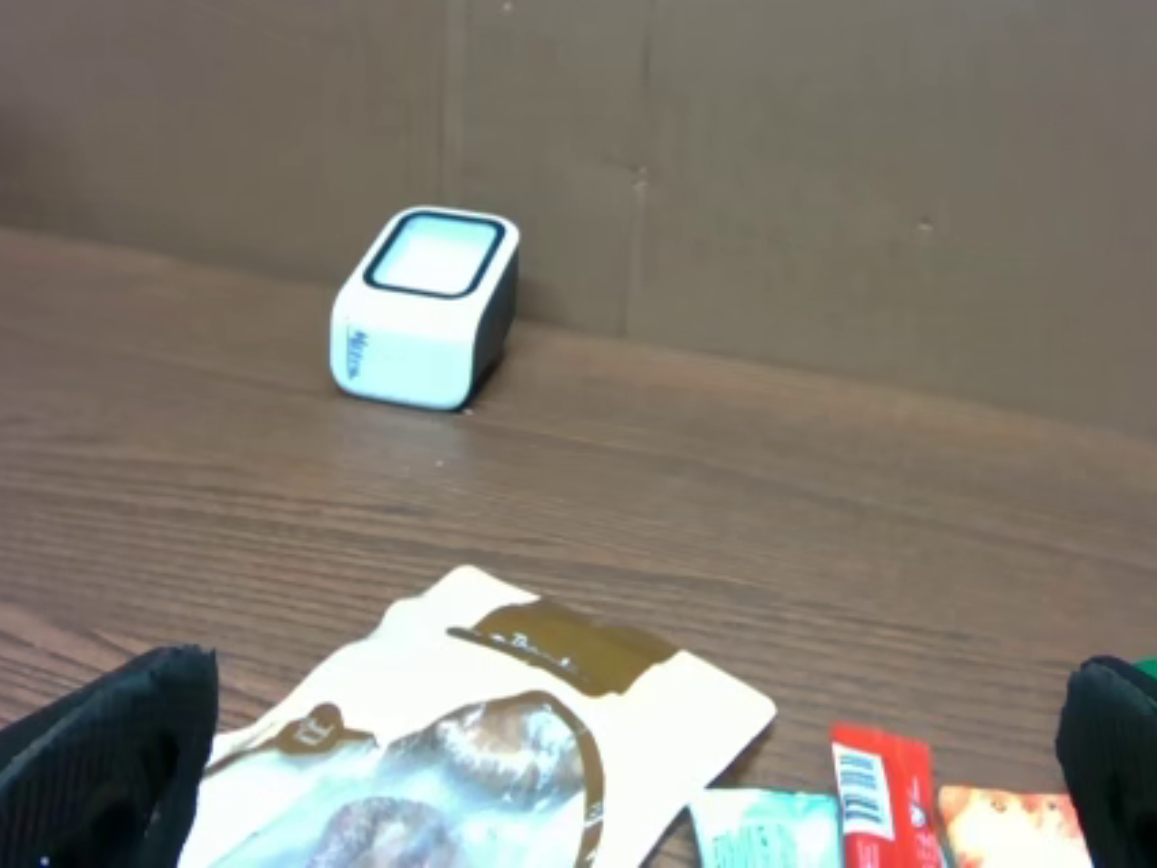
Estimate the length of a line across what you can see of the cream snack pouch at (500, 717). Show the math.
Actual size ≈ 17.8 cm
Edges: (263, 717), (770, 717)
Size in the image = 770 − 263 = 507 px
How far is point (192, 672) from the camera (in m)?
0.092
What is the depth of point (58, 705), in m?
0.076
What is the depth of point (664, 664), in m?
0.328
